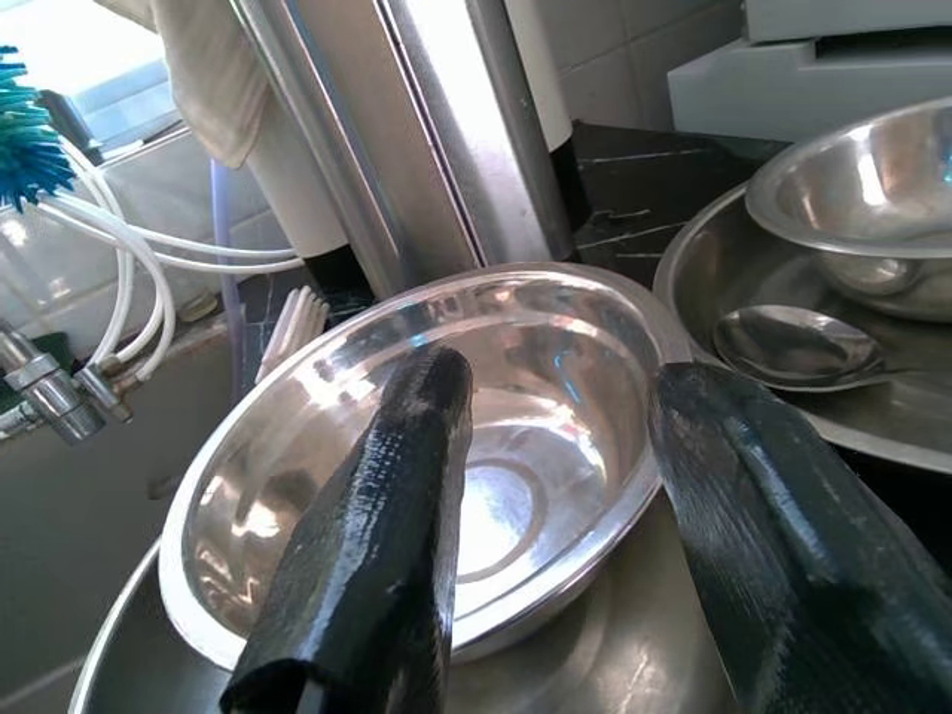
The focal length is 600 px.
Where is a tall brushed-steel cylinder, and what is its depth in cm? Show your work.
Location: (408, 97)
Edge pixels: (314, 153), (529, 90)
Apparent size = sqrt((529 - 314)**2 + (153 - 90)**2) = 224 px
Physical size ~ 10.2 cm
Depth = focal length * physical size / apparent size = 600 * 10.2 / 224 = 27.3 cm
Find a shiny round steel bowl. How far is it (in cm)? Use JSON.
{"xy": [563, 342], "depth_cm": 19.1}
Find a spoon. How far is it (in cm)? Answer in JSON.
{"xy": [792, 348], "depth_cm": 18.9}
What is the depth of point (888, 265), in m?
0.17
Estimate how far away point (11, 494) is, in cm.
45.3
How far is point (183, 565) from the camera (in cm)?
14.7
